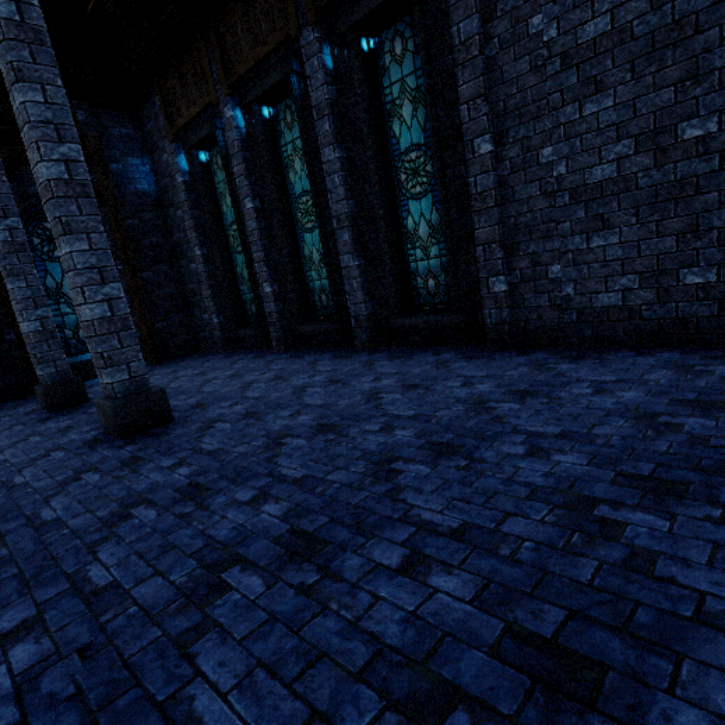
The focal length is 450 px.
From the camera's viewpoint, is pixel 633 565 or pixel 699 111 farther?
pixel 699 111

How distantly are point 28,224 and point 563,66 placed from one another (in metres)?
12.6

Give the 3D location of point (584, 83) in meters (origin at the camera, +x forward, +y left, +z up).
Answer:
(5.47, -2.65, 3.31)

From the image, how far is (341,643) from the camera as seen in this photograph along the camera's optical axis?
187 centimetres

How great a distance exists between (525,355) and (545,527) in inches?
166

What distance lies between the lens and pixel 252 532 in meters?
2.89

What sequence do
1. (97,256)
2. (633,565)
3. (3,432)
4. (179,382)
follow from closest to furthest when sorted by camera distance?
(633,565), (97,256), (3,432), (179,382)

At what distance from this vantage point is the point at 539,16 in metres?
5.62

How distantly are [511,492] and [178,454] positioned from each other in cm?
349

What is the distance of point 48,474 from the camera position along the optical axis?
4.85 metres

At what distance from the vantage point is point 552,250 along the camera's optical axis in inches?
244

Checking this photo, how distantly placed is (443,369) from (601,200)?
2.87m

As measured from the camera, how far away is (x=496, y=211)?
21.4 feet

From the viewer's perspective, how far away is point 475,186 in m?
6.65

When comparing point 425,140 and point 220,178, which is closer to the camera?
point 425,140

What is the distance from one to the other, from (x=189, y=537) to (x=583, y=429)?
3.06 metres

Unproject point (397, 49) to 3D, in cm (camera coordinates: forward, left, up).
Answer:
(753, -57, 510)

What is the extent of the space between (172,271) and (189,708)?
13.9 metres

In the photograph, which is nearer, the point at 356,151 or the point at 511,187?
the point at 511,187

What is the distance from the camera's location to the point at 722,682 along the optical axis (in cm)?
144

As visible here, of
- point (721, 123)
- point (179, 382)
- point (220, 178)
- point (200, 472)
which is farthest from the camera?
point (220, 178)

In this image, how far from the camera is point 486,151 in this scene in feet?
21.0

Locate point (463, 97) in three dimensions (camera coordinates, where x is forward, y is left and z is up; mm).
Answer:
(6450, -1415, 3718)
